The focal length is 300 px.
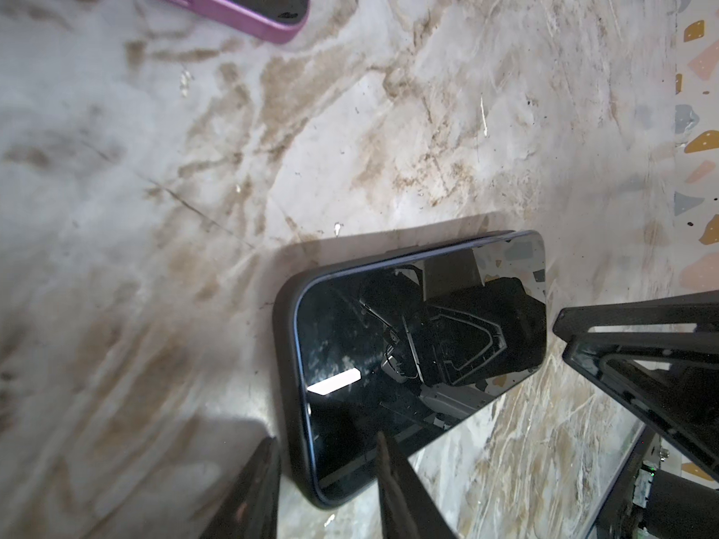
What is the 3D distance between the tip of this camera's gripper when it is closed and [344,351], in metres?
0.031

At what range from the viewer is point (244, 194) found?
0.287 ft

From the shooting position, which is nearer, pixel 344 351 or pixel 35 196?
pixel 35 196

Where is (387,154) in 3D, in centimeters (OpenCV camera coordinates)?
(1.0, -4.2, 12.5)

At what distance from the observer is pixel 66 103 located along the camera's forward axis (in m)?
0.062

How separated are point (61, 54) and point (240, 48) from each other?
0.043m

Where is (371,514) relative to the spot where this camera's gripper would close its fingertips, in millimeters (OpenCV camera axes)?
(15, 38, 29)

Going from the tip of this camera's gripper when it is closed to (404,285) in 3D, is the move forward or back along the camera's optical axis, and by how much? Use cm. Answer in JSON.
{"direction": "forward", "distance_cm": 2.1}

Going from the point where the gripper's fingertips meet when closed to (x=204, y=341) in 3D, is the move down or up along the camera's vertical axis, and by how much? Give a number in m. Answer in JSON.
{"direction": "up", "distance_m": 0.036}

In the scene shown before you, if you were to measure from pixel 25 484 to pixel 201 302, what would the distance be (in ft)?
0.166

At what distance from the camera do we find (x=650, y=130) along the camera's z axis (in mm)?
385

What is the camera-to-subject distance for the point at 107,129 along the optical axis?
6.7 centimetres

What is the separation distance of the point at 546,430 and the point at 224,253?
0.245 metres

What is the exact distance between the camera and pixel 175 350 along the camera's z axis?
0.075 meters

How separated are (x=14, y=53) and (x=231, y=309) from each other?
0.068 m

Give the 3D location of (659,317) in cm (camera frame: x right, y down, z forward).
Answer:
(14.6, 2.2, 16.5)

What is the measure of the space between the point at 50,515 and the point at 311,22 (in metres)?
0.145

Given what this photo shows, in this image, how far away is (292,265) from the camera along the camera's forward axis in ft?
0.320

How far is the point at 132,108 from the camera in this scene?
0.230 ft

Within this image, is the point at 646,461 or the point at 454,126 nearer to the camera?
the point at 454,126

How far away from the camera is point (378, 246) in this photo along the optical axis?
122 millimetres

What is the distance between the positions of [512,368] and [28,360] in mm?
179

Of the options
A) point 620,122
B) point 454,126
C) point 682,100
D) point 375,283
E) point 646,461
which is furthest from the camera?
point 682,100

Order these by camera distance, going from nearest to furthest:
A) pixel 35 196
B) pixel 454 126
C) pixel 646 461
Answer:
1. pixel 35 196
2. pixel 454 126
3. pixel 646 461

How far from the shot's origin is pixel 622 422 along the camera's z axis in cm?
34.5

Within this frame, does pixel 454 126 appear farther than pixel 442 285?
Yes

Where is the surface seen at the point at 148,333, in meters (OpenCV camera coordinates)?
(-0.054, 0.015, 0.071)
